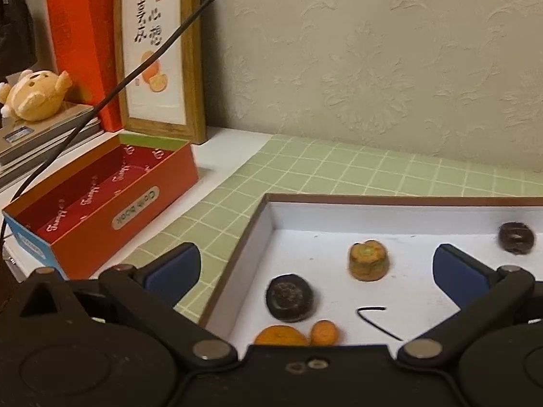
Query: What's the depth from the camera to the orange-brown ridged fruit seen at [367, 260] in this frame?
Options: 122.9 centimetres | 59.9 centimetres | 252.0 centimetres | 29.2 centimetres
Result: 29.2 centimetres
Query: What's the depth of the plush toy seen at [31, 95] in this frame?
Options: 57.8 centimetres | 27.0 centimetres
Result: 57.8 centimetres
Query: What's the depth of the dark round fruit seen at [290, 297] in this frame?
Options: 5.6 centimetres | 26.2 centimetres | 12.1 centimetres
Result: 26.2 centimetres
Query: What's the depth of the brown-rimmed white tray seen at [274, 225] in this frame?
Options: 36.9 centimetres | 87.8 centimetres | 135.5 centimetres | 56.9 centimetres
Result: 36.9 centimetres
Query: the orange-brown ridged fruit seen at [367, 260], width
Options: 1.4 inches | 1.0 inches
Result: 1.4 inches
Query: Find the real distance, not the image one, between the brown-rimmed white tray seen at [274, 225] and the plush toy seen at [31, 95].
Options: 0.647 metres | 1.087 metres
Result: 0.647 metres
